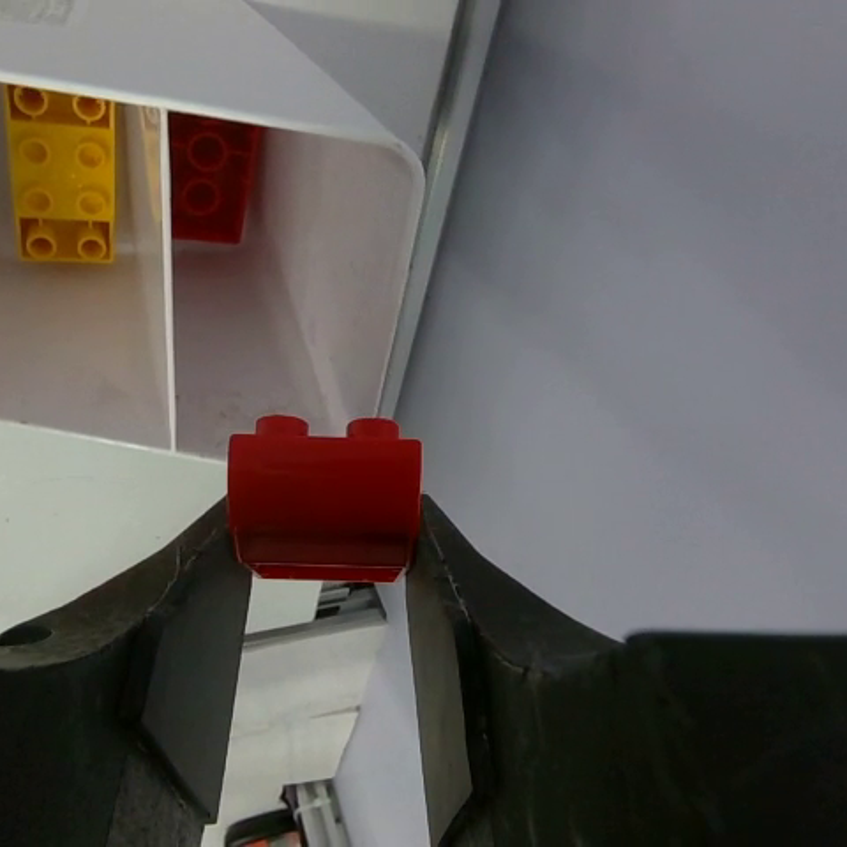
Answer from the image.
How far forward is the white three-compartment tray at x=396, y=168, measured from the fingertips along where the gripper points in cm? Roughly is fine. 5 cm
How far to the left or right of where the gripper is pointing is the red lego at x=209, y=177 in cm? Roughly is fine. Left 4 cm
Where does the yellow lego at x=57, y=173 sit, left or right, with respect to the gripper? Left
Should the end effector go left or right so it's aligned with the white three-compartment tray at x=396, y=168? Right
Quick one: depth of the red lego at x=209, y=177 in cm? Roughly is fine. 23 cm
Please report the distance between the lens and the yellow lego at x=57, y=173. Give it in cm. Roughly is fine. 22 cm
